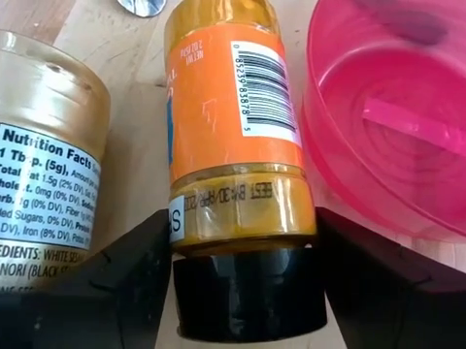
- After a left-right flip of the image, is the gold-lidded seasoning jar at [1, 154] to the left or right of the orange bottle at [229, 145]?
= right
- If the orange bottle at [229, 145] stays put and the gold-lidded seasoning jar at [1, 154] is nudged so they touch, which way is the gold-lidded seasoning jar at [1, 154] nudged, left or right, as the camera sees it?
= right
